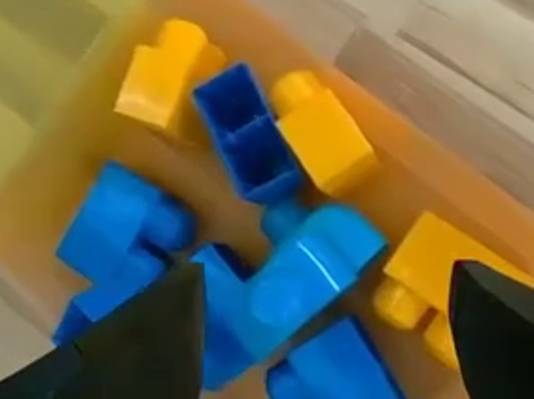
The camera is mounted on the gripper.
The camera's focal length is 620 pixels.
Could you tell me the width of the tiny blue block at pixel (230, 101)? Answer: 3.2 centimetres
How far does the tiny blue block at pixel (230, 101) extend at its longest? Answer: 7.0 centimetres
